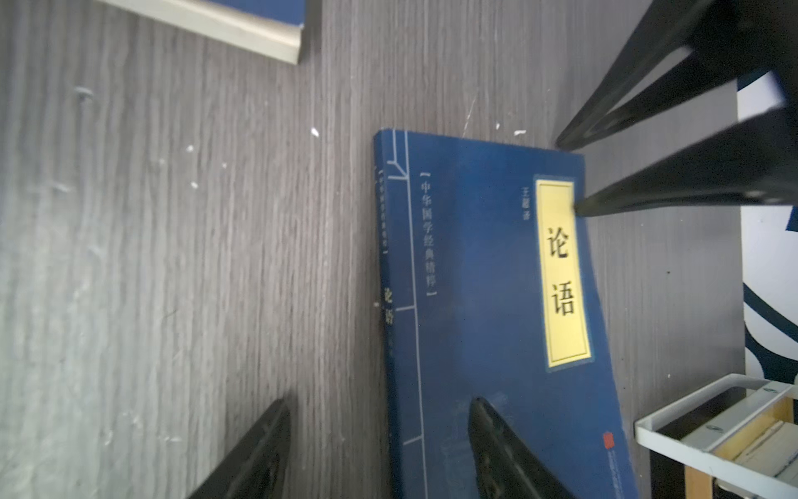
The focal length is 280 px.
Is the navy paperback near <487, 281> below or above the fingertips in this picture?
Above
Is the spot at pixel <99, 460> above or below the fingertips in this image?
Below
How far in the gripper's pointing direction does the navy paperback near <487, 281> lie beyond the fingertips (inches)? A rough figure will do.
2 inches
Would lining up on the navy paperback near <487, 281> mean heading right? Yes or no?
Yes
